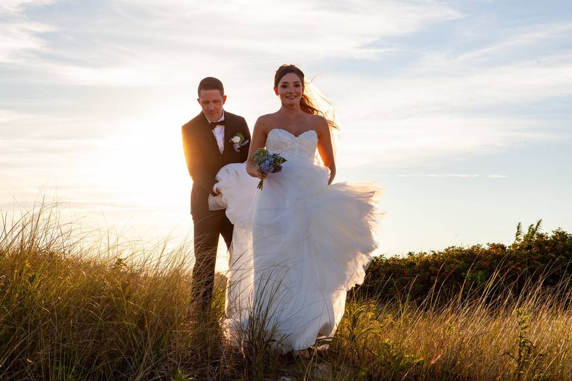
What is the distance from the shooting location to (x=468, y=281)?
34.7 ft

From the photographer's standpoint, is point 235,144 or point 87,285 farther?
point 235,144

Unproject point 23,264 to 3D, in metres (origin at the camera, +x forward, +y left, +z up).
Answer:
(6.24, 2.71, -0.77)

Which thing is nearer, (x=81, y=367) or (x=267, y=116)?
(x=81, y=367)

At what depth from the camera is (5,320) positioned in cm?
554

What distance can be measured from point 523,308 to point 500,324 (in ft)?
2.17

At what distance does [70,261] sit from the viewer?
271 inches

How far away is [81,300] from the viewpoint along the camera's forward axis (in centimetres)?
598

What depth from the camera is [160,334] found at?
18.8 ft

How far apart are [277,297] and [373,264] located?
21.0 feet

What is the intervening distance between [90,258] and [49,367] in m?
2.15

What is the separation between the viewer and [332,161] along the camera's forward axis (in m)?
6.82

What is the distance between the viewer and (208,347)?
5.73 meters

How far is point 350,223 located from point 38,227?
12.3 ft

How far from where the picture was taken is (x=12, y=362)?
5.28 m

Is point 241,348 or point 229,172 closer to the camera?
point 241,348

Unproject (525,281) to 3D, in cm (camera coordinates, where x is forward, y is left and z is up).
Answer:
(1066, -422, -161)

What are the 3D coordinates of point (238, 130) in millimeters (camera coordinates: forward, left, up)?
(7570, 594, 750)

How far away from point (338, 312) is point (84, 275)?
8.86ft

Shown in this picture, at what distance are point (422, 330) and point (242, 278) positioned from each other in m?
2.12

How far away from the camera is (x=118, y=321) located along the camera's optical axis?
5805 millimetres
